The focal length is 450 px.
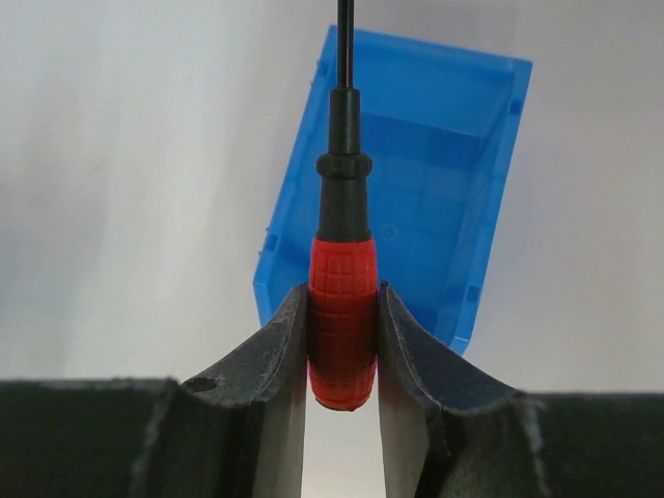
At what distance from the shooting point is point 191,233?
443mm

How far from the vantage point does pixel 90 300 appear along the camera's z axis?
1.464ft

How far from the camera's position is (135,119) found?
473 millimetres

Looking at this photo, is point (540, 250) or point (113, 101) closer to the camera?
point (540, 250)

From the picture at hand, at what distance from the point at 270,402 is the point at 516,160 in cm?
40.4

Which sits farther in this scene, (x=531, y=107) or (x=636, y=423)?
(x=531, y=107)

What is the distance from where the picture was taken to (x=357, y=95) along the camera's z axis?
0.13m

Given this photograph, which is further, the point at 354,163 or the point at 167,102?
the point at 167,102

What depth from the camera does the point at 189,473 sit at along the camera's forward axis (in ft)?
0.14

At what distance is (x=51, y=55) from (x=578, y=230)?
57.6cm

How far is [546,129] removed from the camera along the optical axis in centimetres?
41.0

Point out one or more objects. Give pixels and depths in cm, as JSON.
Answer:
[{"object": "screwdriver", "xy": [342, 197], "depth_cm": 12.9}]

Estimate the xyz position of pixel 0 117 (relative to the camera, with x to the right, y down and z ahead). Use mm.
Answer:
(-360, -143, 496)

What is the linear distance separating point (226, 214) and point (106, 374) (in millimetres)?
190

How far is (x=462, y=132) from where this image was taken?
0.42 meters

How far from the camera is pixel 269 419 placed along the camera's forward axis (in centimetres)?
6.2

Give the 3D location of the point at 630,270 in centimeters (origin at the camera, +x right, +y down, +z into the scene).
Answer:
(26.2, 1.9, 38.0)

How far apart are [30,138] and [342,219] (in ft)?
1.62
